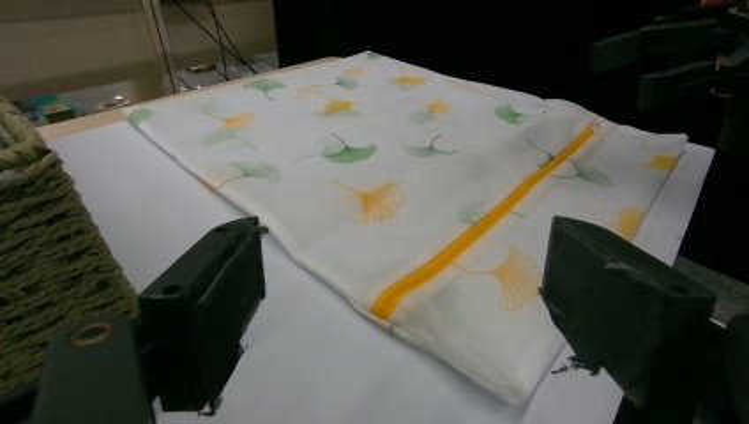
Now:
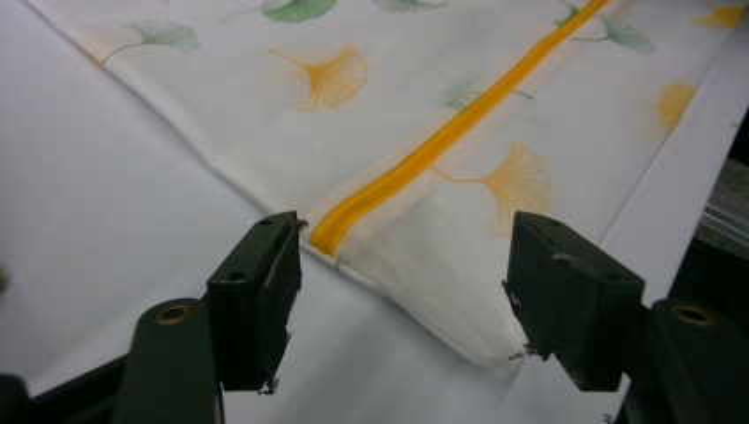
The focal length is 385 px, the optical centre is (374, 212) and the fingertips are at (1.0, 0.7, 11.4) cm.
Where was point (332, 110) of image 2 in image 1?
[380, 223]
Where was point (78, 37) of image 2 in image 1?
[199, 173]
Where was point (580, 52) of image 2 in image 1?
[557, 185]
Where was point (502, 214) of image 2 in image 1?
[508, 296]
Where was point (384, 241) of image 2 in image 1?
[424, 311]
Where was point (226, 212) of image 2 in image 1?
[308, 292]
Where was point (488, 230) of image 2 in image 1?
[498, 307]
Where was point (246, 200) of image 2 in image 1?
[323, 284]
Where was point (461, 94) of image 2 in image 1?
[472, 213]
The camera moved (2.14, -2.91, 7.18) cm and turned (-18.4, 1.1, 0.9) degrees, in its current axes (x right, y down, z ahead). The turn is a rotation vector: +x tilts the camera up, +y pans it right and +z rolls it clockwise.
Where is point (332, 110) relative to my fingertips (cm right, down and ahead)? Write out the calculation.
Match in image 1: (380, 223)
Lens distortion: small
Corrected for the turn = (380, 223) rotated by (18.4, -1.1, -0.9) degrees = (372, 96)
Parallax in x = 372 - 332 = 40 px
Pixels from centre = 372 - 374 = -2 px
Depth = (focal length * move right - pixels from centre * move ahead) / parallax = (385 * 2.14 - (-2) * 7.18) / 40 = (823.9 - (-14.36)) / 40 = 838.26 / 40 = 21.0 cm
Right of the camera = (x - centre x) * depth / focal length = (332 - 374) * 21.0 / 385 = -2.3 cm
Down from the camera = (y - centre y) * depth / focal length = (110 - 212) * 21.0 / 385 = -5.6 cm
From the fingertips = (right, down, depth) - fingertips = (-2.3, -5.6, 21.0) - (1.0, 0.7, 11.4) = (-3.3, -6.3, 9.6) cm
Is that point where the fingertips would close? no
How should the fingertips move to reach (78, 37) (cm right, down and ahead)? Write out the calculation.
Match in image 1: (199, 173)
Lens distortion: small
Corrected for the turn = (199, 173) rotated by (18.4, -1.1, -0.9) degrees = (172, 41)
Parallax in x = 172 - 78 = 94 px
Pixels from centre = 172 - 374 = -202 px
Depth = (focal length * move right - pixels from centre * move ahead) / parallax = (385 * 2.14 - (-202) * 7.18) / 94 = (823.9 - (-1450.36)) / 94 = 2274.26 / 94 = 24.2 cm
Right of the camera: about -18.9 cm
Down from the camera: about -11.1 cm
From the fingertips = (right, down, depth) - fingertips = (-18.9, -11.1, 24.2) - (1.0, 0.7, 11.4) = (-19.9, -11.8, 12.8) cm
Is that point where the fingertips would close? no
